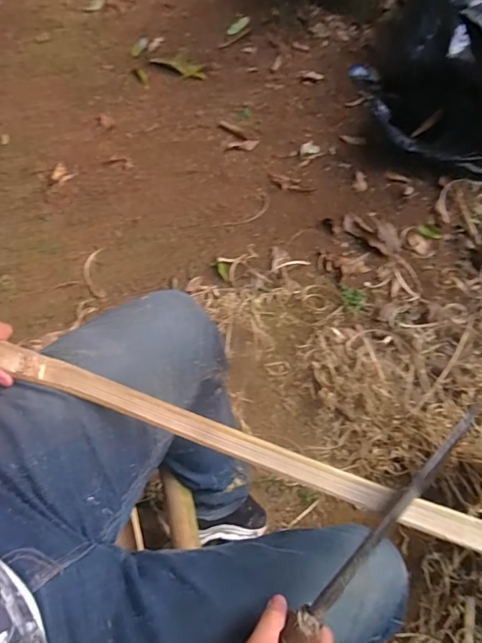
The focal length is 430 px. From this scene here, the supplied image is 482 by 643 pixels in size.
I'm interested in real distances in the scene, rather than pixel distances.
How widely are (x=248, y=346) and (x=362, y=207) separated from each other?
0.561 meters

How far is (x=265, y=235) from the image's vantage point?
1235 mm

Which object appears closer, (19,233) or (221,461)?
(221,461)

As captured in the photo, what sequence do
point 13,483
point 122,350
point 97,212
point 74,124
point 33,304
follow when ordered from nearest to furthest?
1. point 13,483
2. point 122,350
3. point 33,304
4. point 97,212
5. point 74,124

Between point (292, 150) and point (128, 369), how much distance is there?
3.646 feet

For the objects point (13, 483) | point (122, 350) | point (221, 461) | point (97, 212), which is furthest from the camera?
point (97, 212)

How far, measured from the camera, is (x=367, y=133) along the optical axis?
1.410m

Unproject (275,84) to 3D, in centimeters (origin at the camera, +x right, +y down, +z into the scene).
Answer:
(11.9, -77.9, 150.9)

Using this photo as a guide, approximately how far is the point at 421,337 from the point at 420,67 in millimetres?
834

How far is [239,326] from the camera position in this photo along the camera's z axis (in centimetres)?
111.2

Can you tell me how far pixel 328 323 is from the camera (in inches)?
43.38

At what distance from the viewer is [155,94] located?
5.041 feet

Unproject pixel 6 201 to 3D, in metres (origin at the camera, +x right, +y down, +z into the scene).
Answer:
(-0.677, -0.340, 1.346)

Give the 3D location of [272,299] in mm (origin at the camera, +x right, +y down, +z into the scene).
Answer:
(86, -52, 1143)

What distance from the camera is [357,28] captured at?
1.574m

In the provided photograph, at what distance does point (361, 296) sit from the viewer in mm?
1139

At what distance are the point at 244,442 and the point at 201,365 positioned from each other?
0.154m

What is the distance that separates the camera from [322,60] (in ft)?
5.134

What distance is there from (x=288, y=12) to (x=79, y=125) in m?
0.880

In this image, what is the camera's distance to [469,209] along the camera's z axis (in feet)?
4.096

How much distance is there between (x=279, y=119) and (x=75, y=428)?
1278 millimetres

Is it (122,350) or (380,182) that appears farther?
(380,182)

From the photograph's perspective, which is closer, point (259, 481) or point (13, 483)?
point (13, 483)
